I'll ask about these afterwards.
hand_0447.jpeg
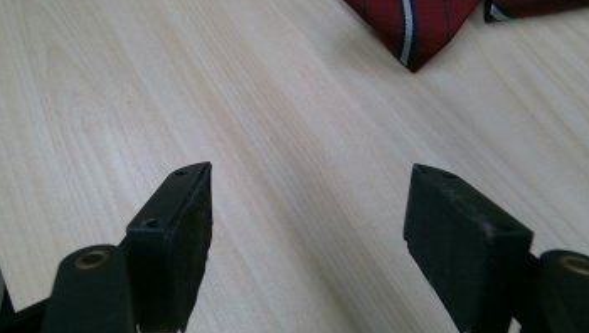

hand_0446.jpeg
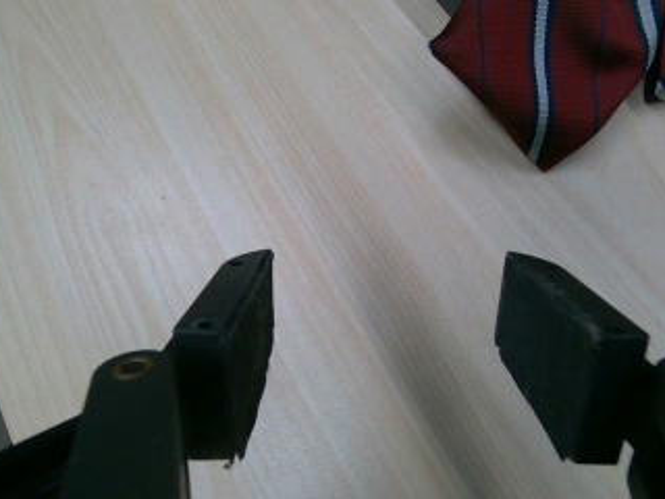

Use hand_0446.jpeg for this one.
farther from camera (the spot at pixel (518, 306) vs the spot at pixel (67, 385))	spot at pixel (67, 385)
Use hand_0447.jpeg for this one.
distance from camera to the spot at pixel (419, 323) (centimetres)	15
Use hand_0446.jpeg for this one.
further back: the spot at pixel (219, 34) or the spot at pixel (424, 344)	spot at pixel (219, 34)
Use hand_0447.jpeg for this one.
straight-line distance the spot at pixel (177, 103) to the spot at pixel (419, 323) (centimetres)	15
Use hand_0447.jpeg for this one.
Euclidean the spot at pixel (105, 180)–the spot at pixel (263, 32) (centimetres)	11
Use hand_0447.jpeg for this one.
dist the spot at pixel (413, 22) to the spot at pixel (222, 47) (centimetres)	9
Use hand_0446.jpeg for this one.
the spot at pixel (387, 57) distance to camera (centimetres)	18
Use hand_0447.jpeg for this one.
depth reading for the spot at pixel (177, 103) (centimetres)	19
